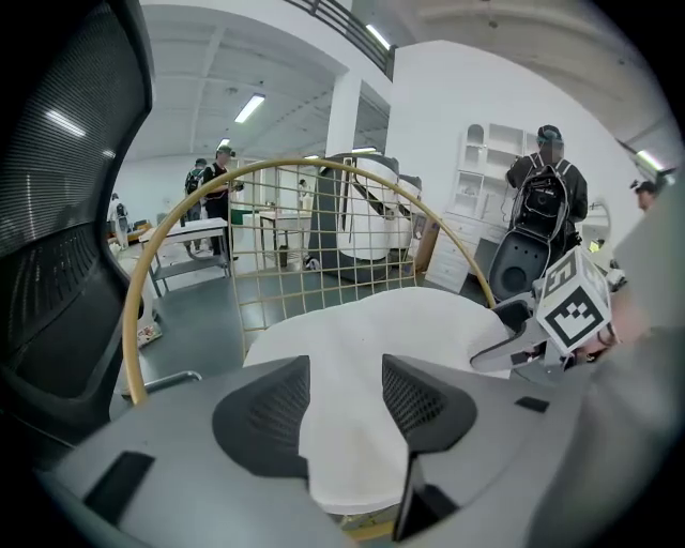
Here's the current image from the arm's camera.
* **more distant of the surface at (248, 321) / the surface at (368, 149):** The surface at (368, 149).
* **distance from camera to the surface at (422, 171):** 1.80 metres.
* **greater camera distance (the surface at (427, 219), the surface at (267, 217)):** The surface at (267, 217).
* **the surface at (288, 221) distance from viewpoint:** 1.73 metres.
* **range the surface at (422, 171) to the surface at (248, 321):** 2.48 metres.
